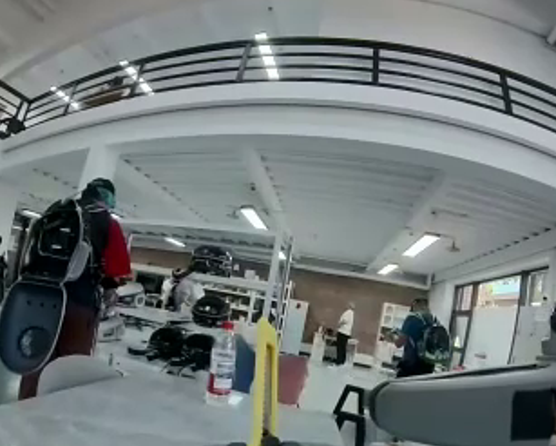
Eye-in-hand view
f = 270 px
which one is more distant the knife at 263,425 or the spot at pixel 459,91 The spot at pixel 459,91 is further away.
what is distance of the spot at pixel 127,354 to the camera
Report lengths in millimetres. 2035 millimetres.
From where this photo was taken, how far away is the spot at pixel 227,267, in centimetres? I'd estimate 229.8 centimetres.
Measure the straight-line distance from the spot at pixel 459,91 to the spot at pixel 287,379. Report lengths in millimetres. The distance is about 3275 millimetres.
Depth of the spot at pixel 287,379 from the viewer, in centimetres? I'd estimate 245.9 centimetres.
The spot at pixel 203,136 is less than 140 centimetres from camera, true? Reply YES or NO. NO
